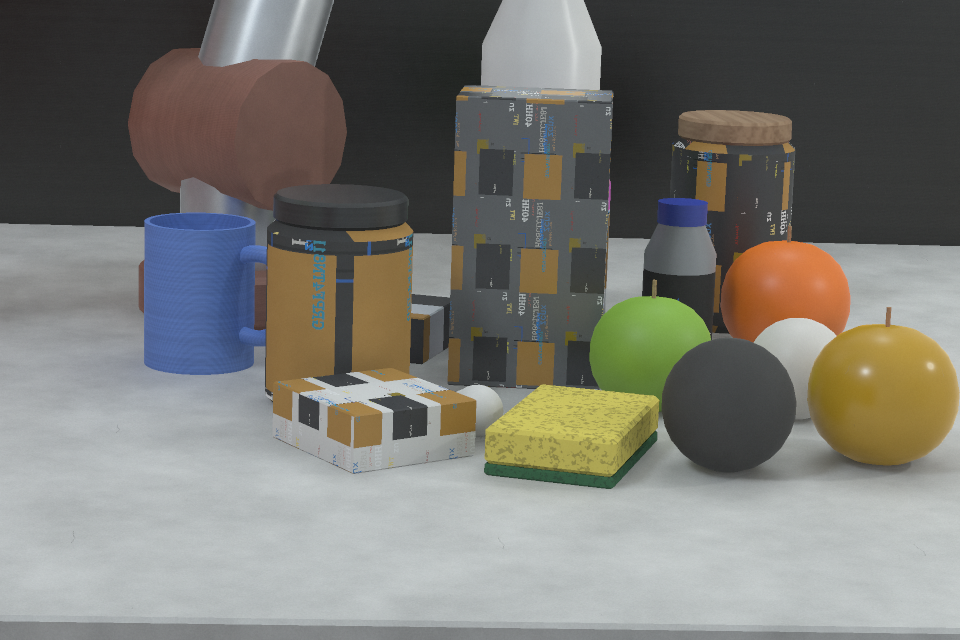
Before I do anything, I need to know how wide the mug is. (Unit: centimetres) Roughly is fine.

6 centimeters

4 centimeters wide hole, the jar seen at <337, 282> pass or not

No

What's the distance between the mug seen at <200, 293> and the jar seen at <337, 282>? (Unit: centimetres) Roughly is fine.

13 centimeters

